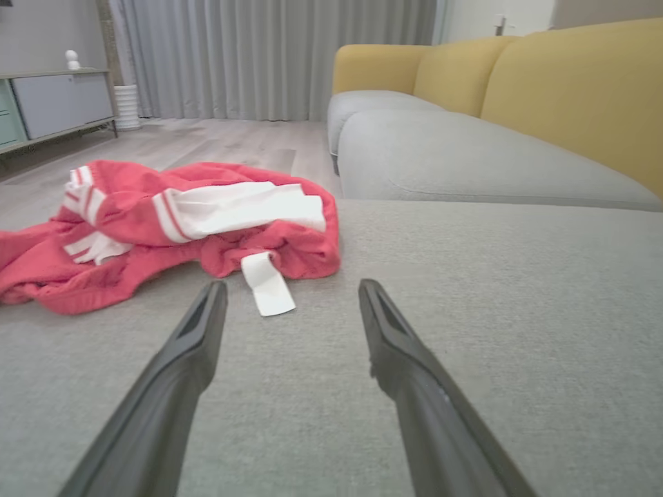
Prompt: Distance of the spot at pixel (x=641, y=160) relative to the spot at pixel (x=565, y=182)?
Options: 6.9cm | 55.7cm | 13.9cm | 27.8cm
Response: 27.8cm

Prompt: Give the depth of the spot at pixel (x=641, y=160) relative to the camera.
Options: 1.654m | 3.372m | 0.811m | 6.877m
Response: 0.811m

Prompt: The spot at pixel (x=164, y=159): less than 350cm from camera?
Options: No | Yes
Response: Yes

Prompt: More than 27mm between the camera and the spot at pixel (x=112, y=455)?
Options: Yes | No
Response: Yes

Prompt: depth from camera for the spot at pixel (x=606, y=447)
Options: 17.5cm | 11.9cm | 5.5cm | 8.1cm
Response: 17.5cm

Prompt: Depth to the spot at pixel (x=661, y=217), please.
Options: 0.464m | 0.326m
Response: 0.464m

